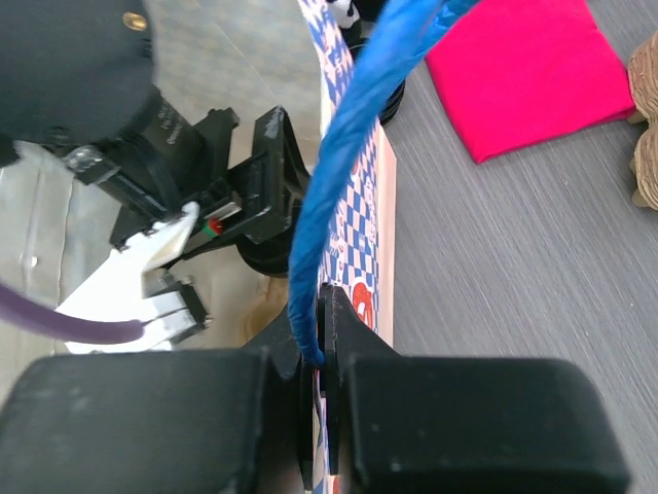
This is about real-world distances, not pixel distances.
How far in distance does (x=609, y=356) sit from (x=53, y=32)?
0.53 metres

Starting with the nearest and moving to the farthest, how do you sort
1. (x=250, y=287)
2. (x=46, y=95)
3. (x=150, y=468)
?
(x=150, y=468) < (x=46, y=95) < (x=250, y=287)

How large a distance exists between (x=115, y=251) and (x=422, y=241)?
330mm

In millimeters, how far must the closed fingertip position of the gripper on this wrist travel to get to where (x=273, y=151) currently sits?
103

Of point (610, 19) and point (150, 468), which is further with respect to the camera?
point (610, 19)

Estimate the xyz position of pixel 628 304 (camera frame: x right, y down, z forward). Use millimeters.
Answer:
(335, 65, 447)

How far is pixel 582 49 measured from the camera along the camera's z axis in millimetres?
486

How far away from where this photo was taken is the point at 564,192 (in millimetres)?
473

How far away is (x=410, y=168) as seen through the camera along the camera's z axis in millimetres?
474

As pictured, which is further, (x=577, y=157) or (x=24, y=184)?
(x=577, y=157)

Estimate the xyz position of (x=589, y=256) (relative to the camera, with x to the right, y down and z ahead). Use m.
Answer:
(0.297, 0.012, 0.457)

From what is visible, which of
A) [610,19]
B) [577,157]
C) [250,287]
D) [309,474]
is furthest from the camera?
[610,19]

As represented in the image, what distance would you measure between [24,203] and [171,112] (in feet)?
1.17

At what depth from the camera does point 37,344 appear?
418 mm

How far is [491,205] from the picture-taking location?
46.7 centimetres

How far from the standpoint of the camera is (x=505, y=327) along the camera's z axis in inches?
17.21

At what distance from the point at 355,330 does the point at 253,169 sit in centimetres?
13.8

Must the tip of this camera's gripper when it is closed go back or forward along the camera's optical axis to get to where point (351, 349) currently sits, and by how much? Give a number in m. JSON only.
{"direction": "back", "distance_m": 0.063}

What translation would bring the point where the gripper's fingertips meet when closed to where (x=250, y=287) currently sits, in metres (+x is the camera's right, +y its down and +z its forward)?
(-0.084, 0.027, 0.289)

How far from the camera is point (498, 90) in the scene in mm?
473

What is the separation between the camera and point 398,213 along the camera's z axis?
0.46 metres

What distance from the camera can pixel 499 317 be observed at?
0.44 m

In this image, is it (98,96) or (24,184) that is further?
(24,184)

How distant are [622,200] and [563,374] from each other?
55.1cm

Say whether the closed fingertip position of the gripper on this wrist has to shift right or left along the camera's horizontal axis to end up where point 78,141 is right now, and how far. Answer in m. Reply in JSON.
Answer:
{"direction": "left", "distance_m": 0.073}

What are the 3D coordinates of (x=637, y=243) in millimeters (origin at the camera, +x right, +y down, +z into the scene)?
(357, -4, 462)

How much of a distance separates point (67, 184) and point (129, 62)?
0.41 meters
